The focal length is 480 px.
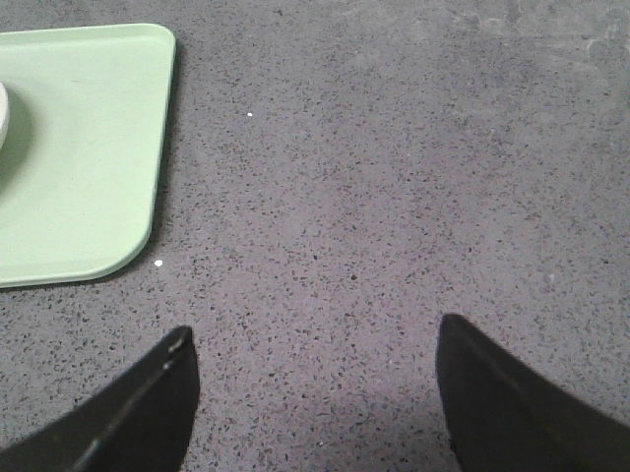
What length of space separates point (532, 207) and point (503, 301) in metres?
0.075

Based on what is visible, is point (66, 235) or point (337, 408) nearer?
point (337, 408)

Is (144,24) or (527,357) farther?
(144,24)

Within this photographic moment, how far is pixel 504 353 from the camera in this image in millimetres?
94

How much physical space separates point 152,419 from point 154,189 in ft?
0.812

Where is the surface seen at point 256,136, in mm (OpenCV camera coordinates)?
(-42, -66, 362)

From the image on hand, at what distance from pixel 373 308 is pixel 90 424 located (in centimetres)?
21.1

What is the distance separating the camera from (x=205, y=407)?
242 mm

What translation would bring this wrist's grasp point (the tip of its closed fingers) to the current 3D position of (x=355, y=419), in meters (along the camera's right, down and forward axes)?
(0.018, 0.063, 0.120)

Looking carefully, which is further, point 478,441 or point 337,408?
point 337,408

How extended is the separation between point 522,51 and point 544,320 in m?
0.258

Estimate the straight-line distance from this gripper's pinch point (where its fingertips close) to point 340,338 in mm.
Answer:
149

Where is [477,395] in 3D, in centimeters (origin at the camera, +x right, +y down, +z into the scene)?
(3.1, 3.2, 9.0)

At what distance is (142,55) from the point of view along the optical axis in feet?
1.391

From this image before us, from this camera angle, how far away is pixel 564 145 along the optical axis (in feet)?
1.144

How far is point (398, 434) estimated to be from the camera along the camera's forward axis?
232mm

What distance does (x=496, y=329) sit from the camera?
0.863 feet

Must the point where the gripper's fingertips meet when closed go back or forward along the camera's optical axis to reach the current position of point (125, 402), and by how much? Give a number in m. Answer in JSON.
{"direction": "back", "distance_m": 0.037}

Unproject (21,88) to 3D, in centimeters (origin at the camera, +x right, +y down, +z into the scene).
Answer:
(-23.7, -11.2, 39.9)

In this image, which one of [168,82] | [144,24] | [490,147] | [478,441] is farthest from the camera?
[144,24]

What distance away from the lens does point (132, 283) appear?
11.26 inches

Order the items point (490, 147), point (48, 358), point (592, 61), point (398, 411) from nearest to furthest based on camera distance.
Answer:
point (398, 411) → point (48, 358) → point (490, 147) → point (592, 61)

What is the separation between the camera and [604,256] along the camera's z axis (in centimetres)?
29.0

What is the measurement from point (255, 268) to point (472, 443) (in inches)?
8.14

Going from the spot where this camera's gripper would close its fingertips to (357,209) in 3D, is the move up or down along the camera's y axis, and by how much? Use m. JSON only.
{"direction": "up", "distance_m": 0.042}

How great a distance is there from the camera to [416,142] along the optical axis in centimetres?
35.4
